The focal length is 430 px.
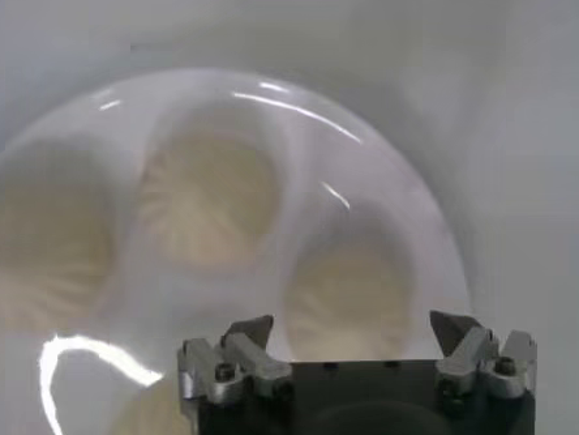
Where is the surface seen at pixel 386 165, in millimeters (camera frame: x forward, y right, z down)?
(276, 64, -34)

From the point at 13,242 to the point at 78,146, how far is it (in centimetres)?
6.7

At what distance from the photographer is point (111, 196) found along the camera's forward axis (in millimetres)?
278

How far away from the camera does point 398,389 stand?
0.146m

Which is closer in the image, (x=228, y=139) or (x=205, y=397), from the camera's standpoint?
(x=205, y=397)

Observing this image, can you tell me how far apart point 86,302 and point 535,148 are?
31.6cm

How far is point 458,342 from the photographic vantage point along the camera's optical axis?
181 millimetres

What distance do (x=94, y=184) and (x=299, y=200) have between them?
0.407 feet

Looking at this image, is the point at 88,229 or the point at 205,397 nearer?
the point at 205,397

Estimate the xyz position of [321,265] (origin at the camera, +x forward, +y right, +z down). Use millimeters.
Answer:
(281, 22, 32)

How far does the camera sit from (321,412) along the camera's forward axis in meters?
0.137

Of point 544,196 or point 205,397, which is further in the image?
point 544,196

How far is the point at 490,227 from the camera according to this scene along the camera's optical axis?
292 millimetres

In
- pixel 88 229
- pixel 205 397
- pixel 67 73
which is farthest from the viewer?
pixel 67 73

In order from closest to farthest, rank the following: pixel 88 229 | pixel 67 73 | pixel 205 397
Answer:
pixel 205 397, pixel 88 229, pixel 67 73

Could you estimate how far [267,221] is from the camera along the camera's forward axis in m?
0.282

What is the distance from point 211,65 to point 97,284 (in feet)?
0.518

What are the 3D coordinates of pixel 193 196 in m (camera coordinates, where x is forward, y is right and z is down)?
(0.282, -0.060, -0.013)

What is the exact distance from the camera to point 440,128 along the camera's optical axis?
0.300 meters

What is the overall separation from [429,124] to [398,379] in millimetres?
204

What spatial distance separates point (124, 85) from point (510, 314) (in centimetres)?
29.2

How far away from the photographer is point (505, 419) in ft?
0.423

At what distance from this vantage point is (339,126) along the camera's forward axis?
27.6 cm
